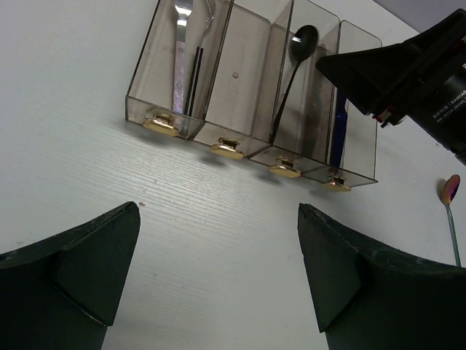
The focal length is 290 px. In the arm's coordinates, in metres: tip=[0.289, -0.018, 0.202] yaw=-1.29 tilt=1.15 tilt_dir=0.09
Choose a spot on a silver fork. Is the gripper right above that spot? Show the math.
Silver fork: at (180, 65)
Spot straight below the gripper: (158, 228)
Gap right in the image ≈ 0.011 m
Gap up in the image ≈ 0.198 m
Image right, in the arm's axes = (cos(yaw), sin(yaw)) = (cos(-1.29), sin(-1.29)) = (0.277, -0.961)
Image up, in the arm's axes = (-sin(yaw), cos(yaw)) = (0.961, 0.277)
Move = gap right × image right + gap up × image up = 0.011 × (0.277, -0.961) + 0.198 × (0.961, 0.277) = (0.193, 0.044) m
Target = tip + move = (0.289, -0.018) + (0.193, 0.044) = (0.482, 0.026) m
Distance to move = √(0.193² + 0.044²) = 0.198 m
Lined up (within 0.02 m)? 0.198 ≥ 0.02, so no
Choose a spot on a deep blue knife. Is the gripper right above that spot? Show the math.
Deep blue knife: at (336, 142)
Spot straight below the gripper: (158, 228)
Gap right in the image ≈ 0.257 m
Gap up in the image ≈ 0.134 m
Image right, in the arm's axes = (cos(yaw), sin(yaw)) = (cos(-1.29), sin(-1.29)) = (0.277, -0.961)
Image up, in the arm's axes = (-sin(yaw), cos(yaw)) = (0.961, 0.277)
Move = gap right × image right + gap up × image up = 0.257 × (0.277, -0.961) + 0.134 × (0.961, 0.277) = (0.200, -0.210) m
Target = tip + move = (0.289, -0.018) + (0.200, -0.210) = (0.489, -0.228) m
Distance to move = √(0.200² + (-0.210)²) = 0.290 m
Lined up (within 0.02 m)? 0.290 ≥ 0.02, so no
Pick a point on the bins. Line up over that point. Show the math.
Bins: at (247, 81)
Spot straight below the gripper: (158, 228)
Gap right in the image ≈ 0.110 m
Gap up in the image ≈ 0.205 m
Image right, in the arm's axes = (cos(yaw), sin(yaw)) = (cos(-1.29), sin(-1.29)) = (0.277, -0.961)
Image up, in the arm's axes = (-sin(yaw), cos(yaw)) = (0.961, 0.277)
Move = gap right × image right + gap up × image up = 0.110 × (0.277, -0.961) + 0.205 × (0.961, 0.277) = (0.227, -0.049) m
Target = tip + move = (0.289, -0.018) + (0.227, -0.049) = (0.516, -0.067) m
Distance to move = √(0.227² + (-0.049)²) = 0.232 m
Lined up before moving (within 0.02 m)? 0.232 ≥ 0.02, so no
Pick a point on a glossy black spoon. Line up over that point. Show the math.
Glossy black spoon: at (303, 40)
Spot straight below the gripper: (158, 228)
Gap right in the image ≈ 0.188 m
Gap up in the image ≈ 0.274 m
Image right, in the arm's axes = (cos(yaw), sin(yaw)) = (cos(-1.29), sin(-1.29)) = (0.277, -0.961)
Image up, in the arm's axes = (-sin(yaw), cos(yaw)) = (0.961, 0.277)
Move = gap right × image right + gap up × image up = 0.188 × (0.277, -0.961) + 0.274 × (0.961, 0.277) = (0.315, -0.105) m
Target = tip + move = (0.289, -0.018) + (0.315, -0.105) = (0.604, -0.123) m
Distance to move = √(0.315² + (-0.105)²) = 0.332 m
Lined up before moving (within 0.02 m)? 0.332 ≥ 0.02, so no
